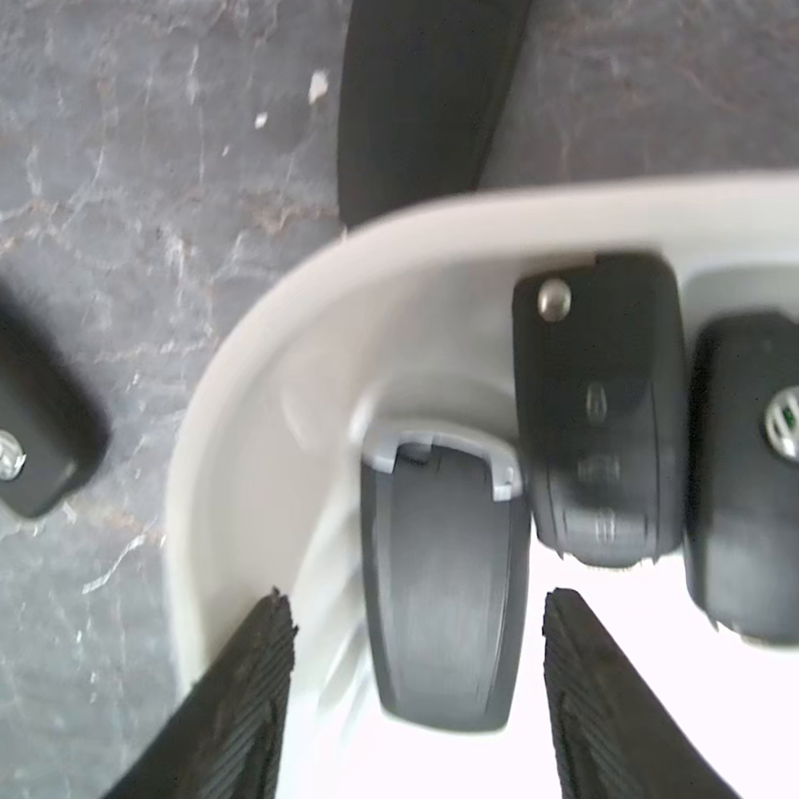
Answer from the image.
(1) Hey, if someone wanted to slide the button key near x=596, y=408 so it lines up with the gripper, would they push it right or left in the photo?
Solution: left
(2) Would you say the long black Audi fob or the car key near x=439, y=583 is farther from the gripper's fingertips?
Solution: the long black Audi fob
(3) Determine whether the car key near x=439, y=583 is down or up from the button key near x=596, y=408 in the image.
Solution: down
